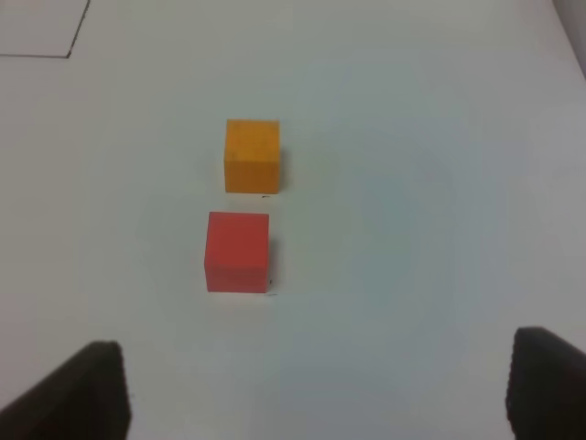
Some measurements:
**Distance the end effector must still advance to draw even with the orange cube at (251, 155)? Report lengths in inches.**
11.8

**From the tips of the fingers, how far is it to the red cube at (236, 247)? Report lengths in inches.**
9.7

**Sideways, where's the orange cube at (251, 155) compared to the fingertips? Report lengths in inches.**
left 1.0

